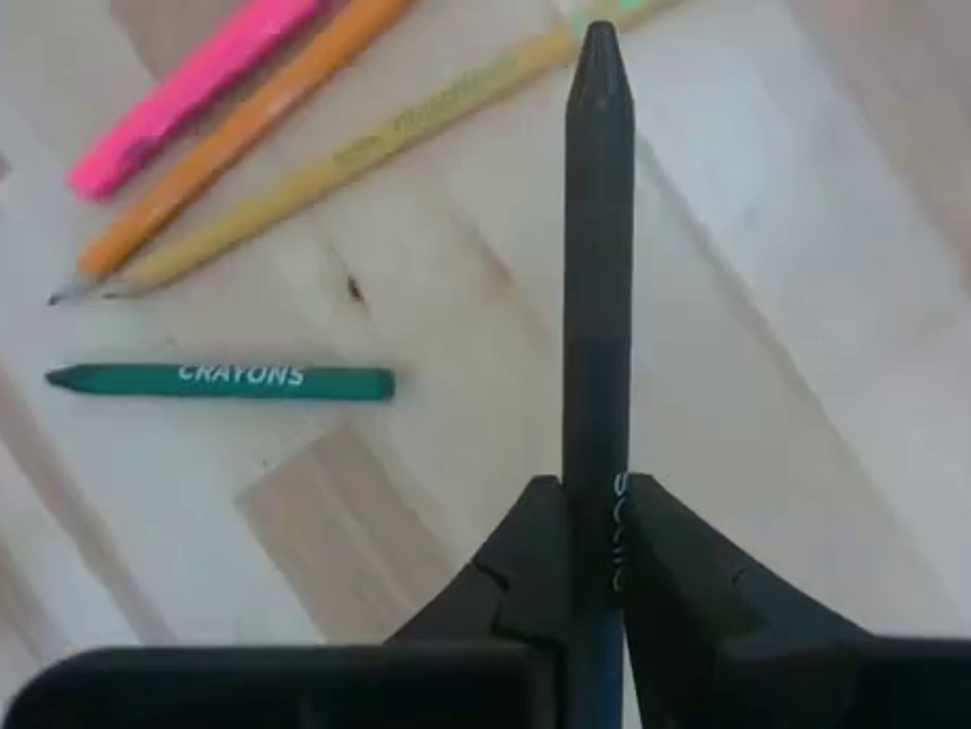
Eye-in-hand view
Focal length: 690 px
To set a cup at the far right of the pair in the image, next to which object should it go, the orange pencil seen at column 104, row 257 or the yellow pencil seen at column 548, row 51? the yellow pencil
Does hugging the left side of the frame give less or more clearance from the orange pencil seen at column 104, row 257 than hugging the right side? less
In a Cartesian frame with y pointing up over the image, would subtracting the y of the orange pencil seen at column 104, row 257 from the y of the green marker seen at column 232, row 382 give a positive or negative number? negative
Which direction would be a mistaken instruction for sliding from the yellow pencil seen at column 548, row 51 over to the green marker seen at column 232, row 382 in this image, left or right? right
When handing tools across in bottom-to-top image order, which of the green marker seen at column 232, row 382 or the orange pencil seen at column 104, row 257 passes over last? the orange pencil
